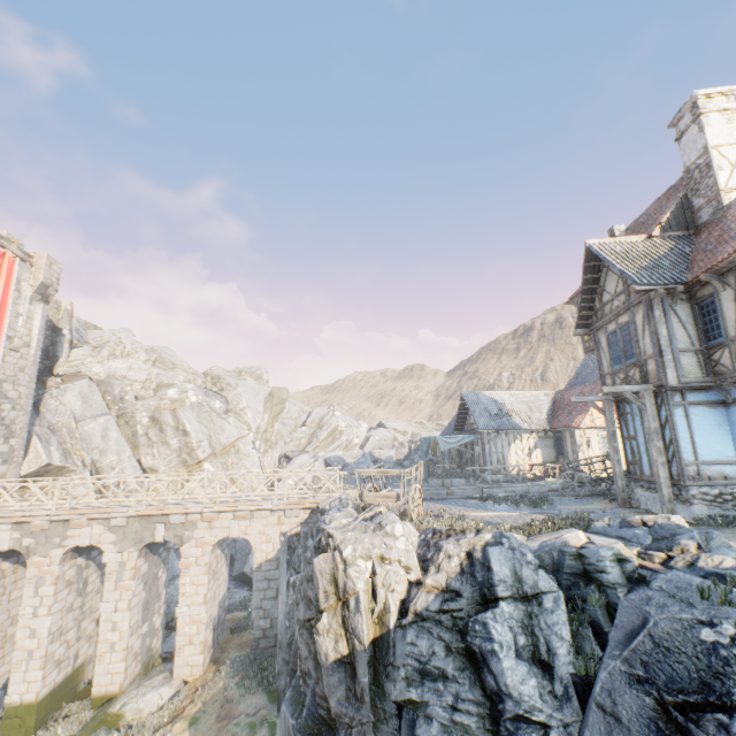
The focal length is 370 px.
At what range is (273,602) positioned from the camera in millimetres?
15977

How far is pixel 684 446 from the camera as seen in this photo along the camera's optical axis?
11203 mm

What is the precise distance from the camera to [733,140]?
13.0m

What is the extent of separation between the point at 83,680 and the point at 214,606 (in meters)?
6.98

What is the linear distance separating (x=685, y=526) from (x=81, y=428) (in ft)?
109

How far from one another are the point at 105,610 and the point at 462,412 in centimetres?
2397

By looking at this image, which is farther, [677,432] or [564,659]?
[677,432]

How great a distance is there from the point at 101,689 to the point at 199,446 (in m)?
19.1

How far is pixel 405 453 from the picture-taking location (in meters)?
39.2

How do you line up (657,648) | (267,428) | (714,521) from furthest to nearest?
1. (267,428)
2. (714,521)
3. (657,648)

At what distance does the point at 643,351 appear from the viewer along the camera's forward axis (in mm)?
12219

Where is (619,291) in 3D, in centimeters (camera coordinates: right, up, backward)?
(919, 280, -1345)

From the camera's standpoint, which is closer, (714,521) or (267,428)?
(714,521)

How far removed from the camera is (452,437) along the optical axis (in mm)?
25875

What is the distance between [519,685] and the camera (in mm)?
5973

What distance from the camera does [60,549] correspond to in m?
15.4

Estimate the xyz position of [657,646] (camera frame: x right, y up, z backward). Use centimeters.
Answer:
(405, -390, -515)

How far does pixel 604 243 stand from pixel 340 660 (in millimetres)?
16094

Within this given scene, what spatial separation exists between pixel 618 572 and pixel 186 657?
16.7 metres

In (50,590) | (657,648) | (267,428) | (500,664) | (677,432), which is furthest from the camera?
(267,428)

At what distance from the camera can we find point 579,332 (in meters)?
16.0

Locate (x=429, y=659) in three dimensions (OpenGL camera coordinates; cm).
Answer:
(113, -534, -675)

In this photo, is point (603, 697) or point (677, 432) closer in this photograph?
point (603, 697)
